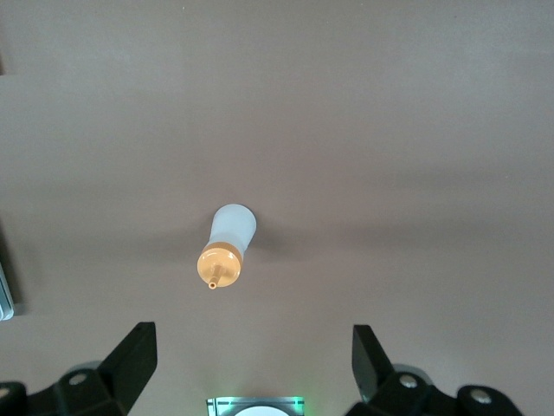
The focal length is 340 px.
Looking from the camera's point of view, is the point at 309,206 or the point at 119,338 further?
the point at 119,338

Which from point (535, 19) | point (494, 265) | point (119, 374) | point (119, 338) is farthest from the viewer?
point (119, 338)

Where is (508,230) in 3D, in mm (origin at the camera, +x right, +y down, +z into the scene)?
(383, 34, 554)

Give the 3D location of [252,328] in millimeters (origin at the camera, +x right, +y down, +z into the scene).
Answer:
(-49, 218, 616)

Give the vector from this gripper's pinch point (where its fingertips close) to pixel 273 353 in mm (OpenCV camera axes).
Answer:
(-1, 213, 470)

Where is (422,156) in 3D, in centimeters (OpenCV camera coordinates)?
(22.3, -8.2, 51.8)

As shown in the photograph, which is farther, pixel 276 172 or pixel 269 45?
pixel 276 172

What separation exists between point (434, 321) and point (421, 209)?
223mm

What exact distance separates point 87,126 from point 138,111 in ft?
0.279

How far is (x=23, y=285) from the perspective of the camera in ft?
1.937

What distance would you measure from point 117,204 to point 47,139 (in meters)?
0.141

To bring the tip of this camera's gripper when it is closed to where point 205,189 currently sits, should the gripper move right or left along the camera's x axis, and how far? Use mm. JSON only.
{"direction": "left", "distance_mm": 107}

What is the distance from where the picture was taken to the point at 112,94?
19.38 inches

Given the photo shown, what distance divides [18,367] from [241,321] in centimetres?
44.7

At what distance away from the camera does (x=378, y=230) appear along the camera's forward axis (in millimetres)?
555

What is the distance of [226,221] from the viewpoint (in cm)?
48.6

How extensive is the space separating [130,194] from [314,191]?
29.7 cm

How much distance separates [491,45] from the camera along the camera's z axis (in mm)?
470

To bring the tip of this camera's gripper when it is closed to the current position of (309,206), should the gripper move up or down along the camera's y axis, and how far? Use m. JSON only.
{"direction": "up", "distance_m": 0.064}

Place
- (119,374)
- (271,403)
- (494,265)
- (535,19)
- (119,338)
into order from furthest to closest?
(271,403) → (119,338) → (494,265) → (535,19) → (119,374)

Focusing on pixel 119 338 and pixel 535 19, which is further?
pixel 119 338

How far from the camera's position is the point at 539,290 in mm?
589

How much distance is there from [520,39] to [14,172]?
0.786m

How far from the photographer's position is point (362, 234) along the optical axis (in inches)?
21.95

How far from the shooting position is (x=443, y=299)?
0.596 meters

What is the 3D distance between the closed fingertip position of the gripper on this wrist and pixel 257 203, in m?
0.385

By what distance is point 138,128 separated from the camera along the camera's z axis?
50.8cm
